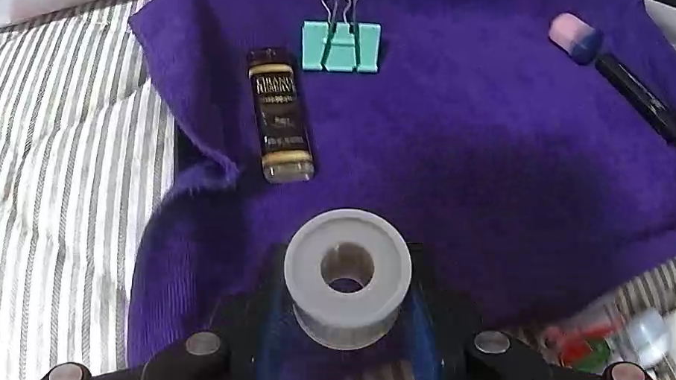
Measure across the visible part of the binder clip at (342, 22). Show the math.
Physical span ≈ 4.0 cm
Edges: (305, 20), (378, 24)
Span in pixels = √((378 - 305)² + (24 - 20)²) = 73 px
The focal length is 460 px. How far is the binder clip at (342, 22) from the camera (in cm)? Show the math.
Depth = focal length × physical span / span in pixels = 460 × 4.0 / 73 = 25.2 cm
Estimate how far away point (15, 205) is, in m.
0.185
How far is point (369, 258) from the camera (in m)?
0.103
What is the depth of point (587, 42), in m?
0.282
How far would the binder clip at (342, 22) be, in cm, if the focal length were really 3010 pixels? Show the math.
Depth = focal length × physical span / span in pixels = 3010 × 4.0 / 73 = 164.9 cm
